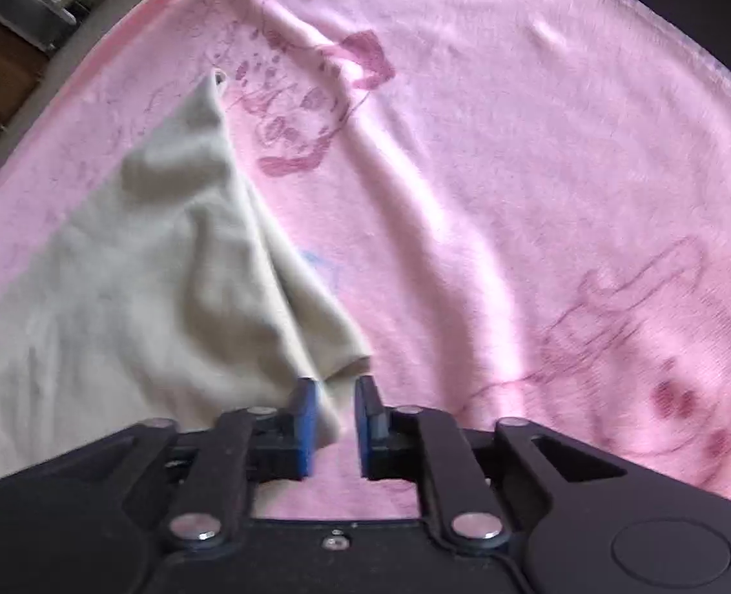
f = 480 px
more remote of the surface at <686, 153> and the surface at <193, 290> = surface at <193, 290>
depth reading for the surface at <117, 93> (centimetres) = 36
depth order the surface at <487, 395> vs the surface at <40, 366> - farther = surface at <40, 366>
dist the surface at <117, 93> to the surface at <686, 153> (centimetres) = 42
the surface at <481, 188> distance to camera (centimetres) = 19
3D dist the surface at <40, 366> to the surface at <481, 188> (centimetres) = 31
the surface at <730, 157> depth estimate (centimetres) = 14
